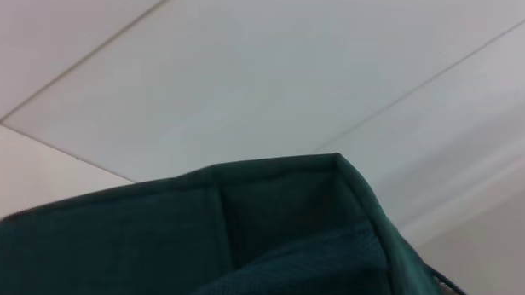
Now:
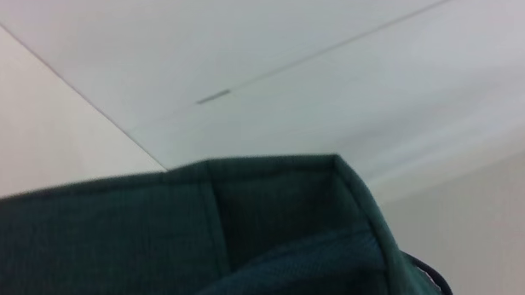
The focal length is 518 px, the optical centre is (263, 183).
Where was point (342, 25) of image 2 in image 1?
[381, 94]
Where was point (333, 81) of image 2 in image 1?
[386, 134]
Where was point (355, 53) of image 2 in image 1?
[401, 109]
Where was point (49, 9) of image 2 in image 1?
[136, 150]
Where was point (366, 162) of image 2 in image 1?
[443, 186]
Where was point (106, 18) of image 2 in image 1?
[180, 144]
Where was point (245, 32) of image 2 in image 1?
[295, 122]
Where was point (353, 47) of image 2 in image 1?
[397, 106]
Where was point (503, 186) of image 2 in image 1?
out of view
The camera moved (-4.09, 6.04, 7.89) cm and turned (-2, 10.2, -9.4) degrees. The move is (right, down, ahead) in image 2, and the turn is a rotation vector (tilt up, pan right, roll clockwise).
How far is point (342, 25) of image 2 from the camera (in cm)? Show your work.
In image 1: (381, 94)
Lens distortion: small
Corrected for the turn = (381, 94) rotated by (2, -10.2, 9.4) degrees = (302, 91)
Parallax in y = 91 - 25 = 66 px
Pixels from centre = 91 - 183 = -92 px
Depth = (focal length × move down - pixels from centre × move ahead) / parallax = (518 × 6.04 - (-92) × 7.89) / 66 = (3128.72 - (-725.88)) / 66 = 3854.6 / 66 = 58.4 cm
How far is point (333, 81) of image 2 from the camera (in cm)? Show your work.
In image 1: (386, 134)
Lens distortion: small
Corrected for the turn = (386, 134) rotated by (2, -10.2, 9.4) degrees = (300, 130)
Parallax in y = 130 - 81 = 49 px
Pixels from centre = 130 - 183 = -53 px
Depth = (focal length × move down - pixels from centre × move ahead) / parallax = (518 × 6.04 - (-53) × 7.89) / 49 = (3128.72 - (-418.17)) / 49 = 3546.89 / 49 = 72.4 cm
